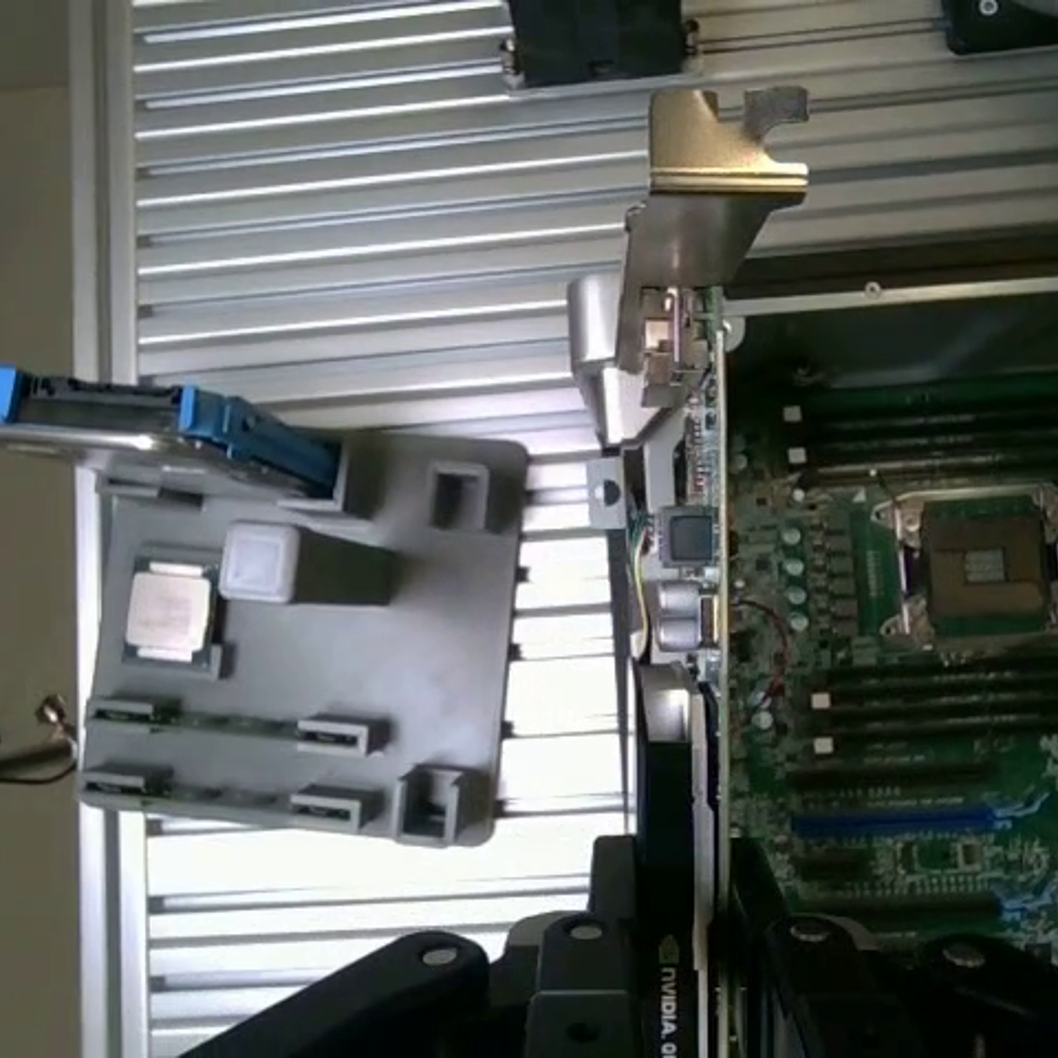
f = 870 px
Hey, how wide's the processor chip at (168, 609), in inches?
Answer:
1.8 in.
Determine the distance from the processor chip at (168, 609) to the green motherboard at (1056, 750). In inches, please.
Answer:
17.4 in.
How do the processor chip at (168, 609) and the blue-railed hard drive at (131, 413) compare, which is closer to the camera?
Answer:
The blue-railed hard drive.
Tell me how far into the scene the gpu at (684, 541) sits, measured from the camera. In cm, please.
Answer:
13.1 cm.
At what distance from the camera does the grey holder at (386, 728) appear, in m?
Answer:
0.444 m.
